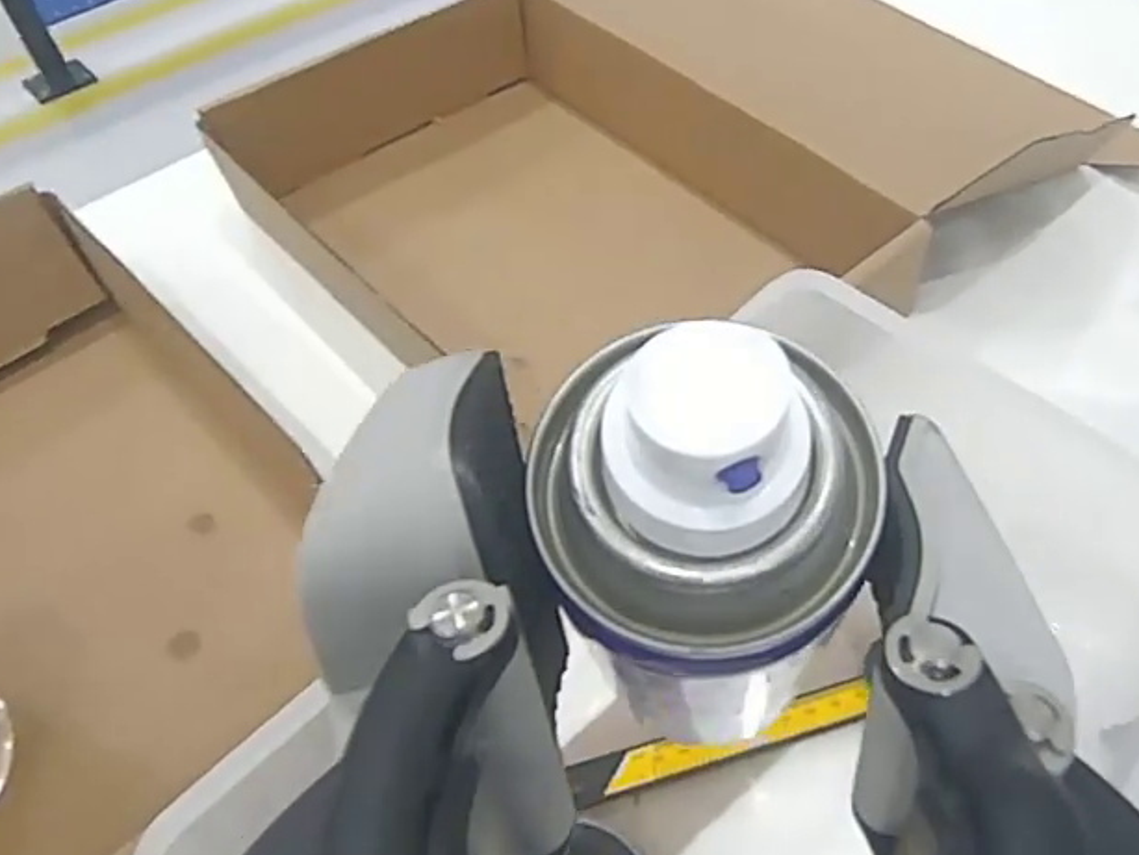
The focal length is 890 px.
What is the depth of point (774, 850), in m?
0.312
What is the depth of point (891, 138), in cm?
46.7
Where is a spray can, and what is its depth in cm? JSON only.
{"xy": [705, 477], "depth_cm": 9.6}
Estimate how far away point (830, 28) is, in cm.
62.3
